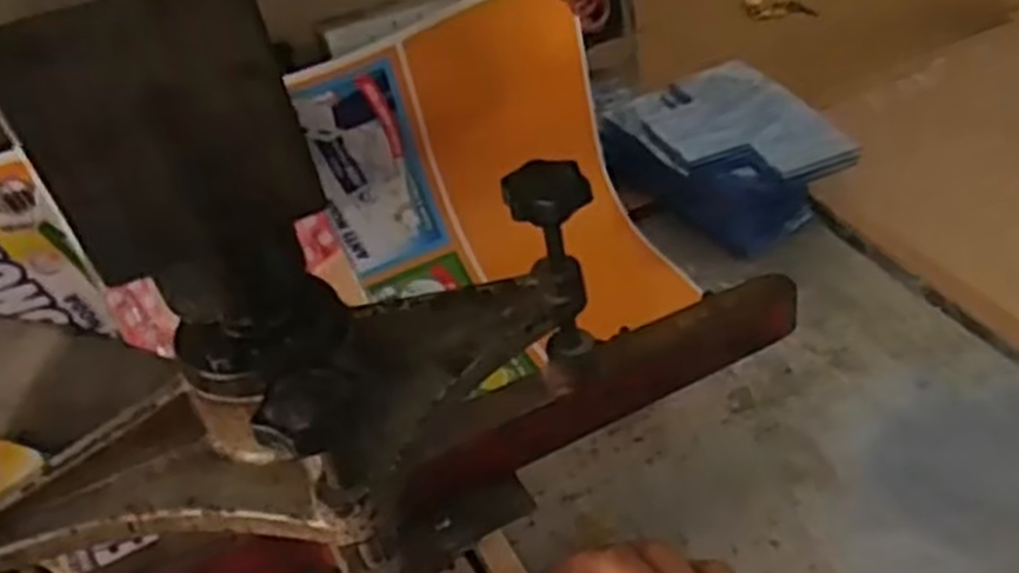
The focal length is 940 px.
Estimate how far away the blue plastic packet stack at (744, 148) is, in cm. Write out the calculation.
Endpoints: (612, 102), (807, 222)
Actual size ~ 16.5 cm
Size in the image = sqrt((807 - 612)**2 + (222 - 102)**2) = 229 px
Distance = focal length * actual size / size in the image = 940 * 16.5 / 229 = 67.7 cm
